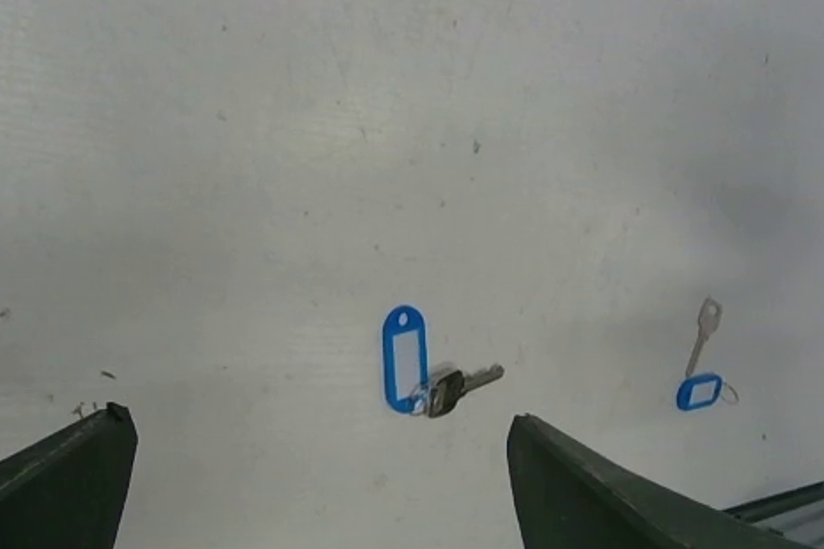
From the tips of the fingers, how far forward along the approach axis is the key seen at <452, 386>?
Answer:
It's 11.2cm.
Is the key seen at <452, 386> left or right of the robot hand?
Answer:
Right!
